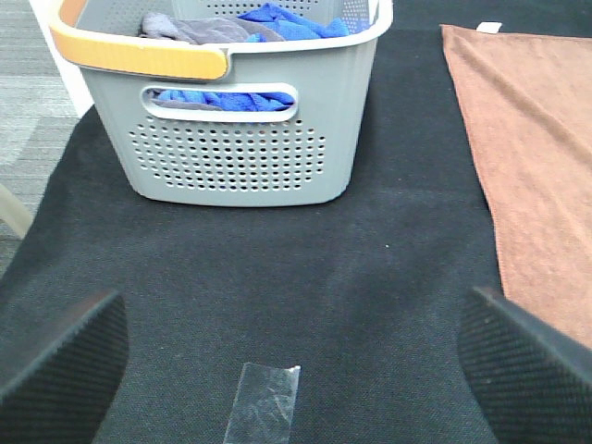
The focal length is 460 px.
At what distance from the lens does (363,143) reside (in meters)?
0.540

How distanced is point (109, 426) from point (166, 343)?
7.1cm

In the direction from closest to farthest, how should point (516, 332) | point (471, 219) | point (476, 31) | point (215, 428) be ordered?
point (516, 332)
point (215, 428)
point (471, 219)
point (476, 31)

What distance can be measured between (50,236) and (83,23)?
0.206m

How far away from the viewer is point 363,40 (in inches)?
13.34

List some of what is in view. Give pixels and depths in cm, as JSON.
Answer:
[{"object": "orange handle", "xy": [140, 51], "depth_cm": 33.4}]

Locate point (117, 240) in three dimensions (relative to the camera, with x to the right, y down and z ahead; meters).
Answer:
(-0.174, 0.039, 0.451)

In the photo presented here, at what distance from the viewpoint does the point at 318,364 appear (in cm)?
36.9

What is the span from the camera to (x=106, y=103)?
381 mm

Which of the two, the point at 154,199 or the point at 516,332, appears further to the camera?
the point at 154,199

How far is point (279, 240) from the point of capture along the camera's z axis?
1.474ft

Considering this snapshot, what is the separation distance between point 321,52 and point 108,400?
0.946 feet

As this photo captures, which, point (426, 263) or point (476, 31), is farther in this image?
point (476, 31)

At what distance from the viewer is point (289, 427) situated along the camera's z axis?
33.9 centimetres

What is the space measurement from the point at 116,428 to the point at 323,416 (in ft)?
0.503

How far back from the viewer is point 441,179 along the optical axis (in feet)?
1.642

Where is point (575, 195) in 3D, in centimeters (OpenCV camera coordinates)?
(29.6, -0.6, 48.5)

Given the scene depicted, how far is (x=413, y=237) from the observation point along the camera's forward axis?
1.480ft
